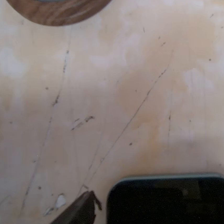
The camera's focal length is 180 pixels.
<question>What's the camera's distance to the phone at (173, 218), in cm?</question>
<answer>9.6cm</answer>
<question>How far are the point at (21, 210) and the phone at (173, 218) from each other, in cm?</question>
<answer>9.0cm</answer>
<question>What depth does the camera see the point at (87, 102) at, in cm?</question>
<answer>12.6cm</answer>
